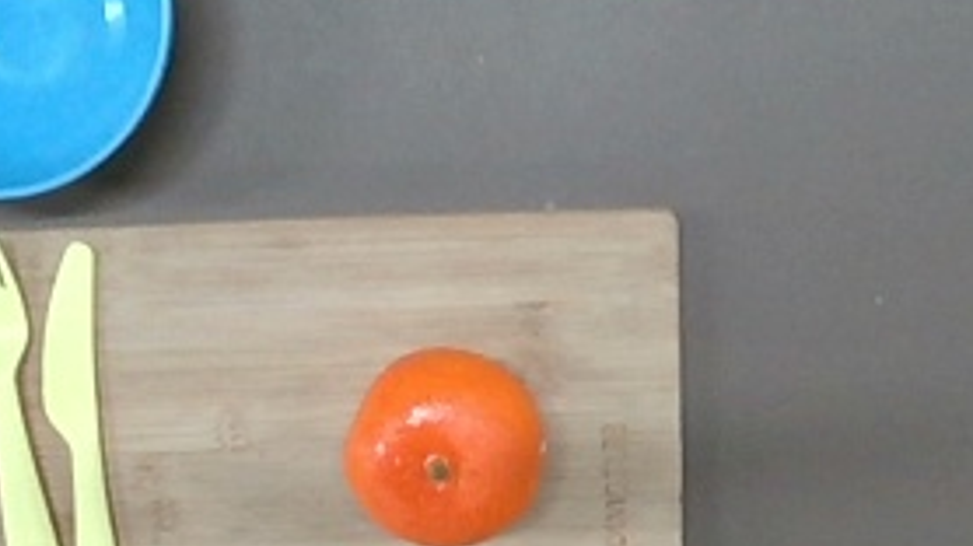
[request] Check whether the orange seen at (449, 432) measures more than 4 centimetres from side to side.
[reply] yes
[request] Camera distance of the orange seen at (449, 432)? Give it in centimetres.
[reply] 47.9
